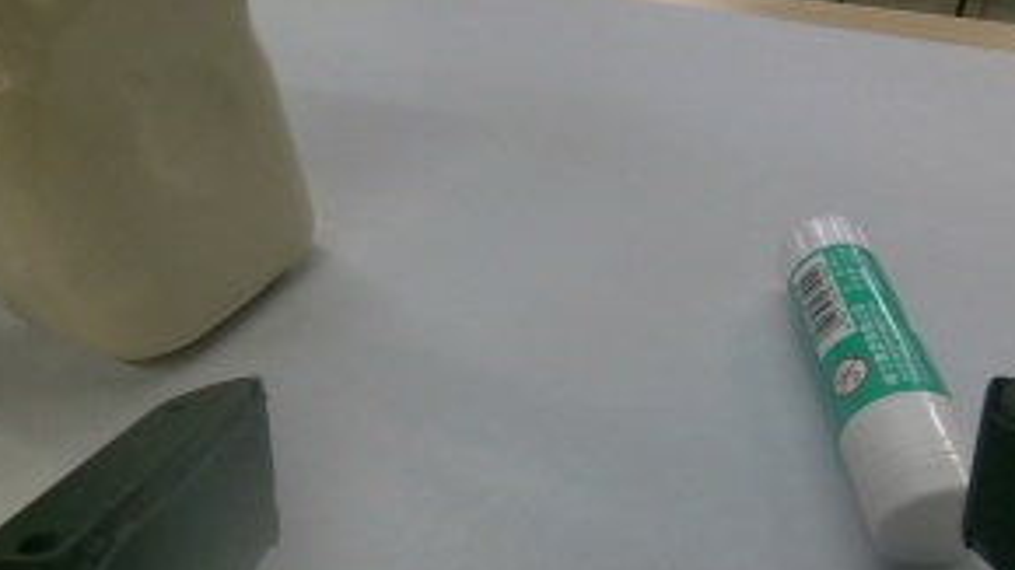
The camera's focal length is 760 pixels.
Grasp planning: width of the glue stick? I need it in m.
0.023

